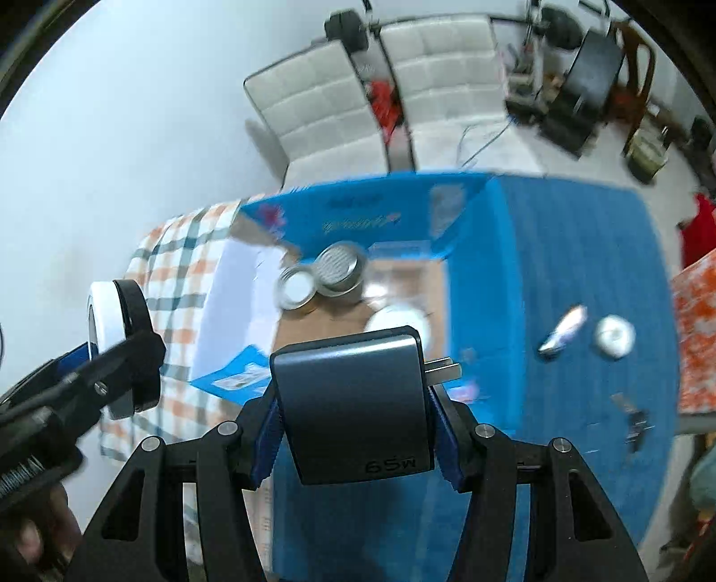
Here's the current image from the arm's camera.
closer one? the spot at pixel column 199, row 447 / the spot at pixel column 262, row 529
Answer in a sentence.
It looks like the spot at pixel column 199, row 447 is nearer.
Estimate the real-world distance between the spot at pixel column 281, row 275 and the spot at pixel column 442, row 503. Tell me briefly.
0.369 m
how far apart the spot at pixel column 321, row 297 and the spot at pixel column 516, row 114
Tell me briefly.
1.749 m
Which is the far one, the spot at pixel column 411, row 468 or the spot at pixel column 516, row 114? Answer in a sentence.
It's the spot at pixel column 516, row 114.
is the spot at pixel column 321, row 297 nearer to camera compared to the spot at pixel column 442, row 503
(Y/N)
N
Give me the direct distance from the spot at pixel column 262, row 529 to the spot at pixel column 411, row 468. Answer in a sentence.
I'd say 0.382 m.
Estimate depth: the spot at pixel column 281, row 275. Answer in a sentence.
The spot at pixel column 281, row 275 sits about 0.384 m away.
